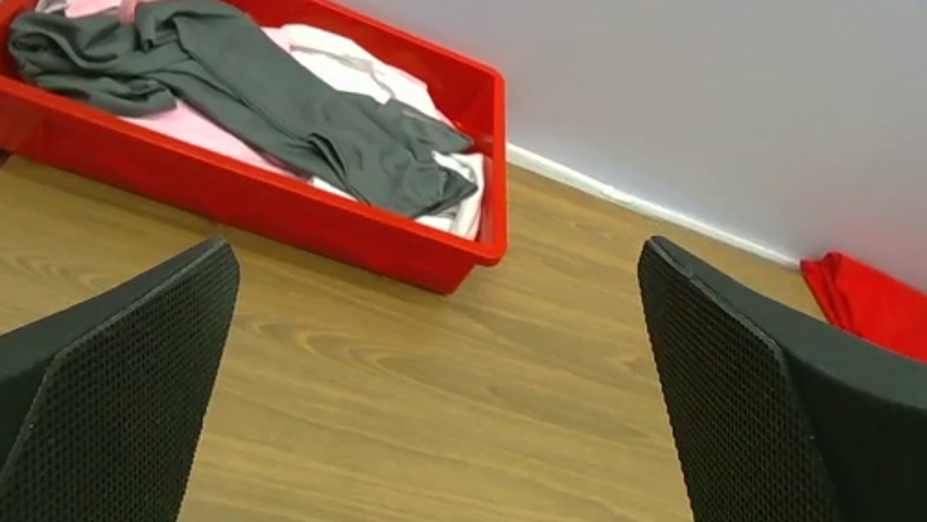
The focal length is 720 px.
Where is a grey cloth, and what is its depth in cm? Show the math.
Position in the image: (194, 52)
Edge pixels: (41, 13), (439, 152)
Size in pixels = √((439 − 41)² + (152 − 13)²) = 422 px
Actual size ≈ 35.5 cm
Depth = focal length × actual size ÷ size in pixels = 720 × 35.5 ÷ 422 = 60.6 cm
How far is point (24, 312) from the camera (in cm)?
47.1
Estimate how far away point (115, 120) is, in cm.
52.5
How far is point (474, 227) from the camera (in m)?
0.634
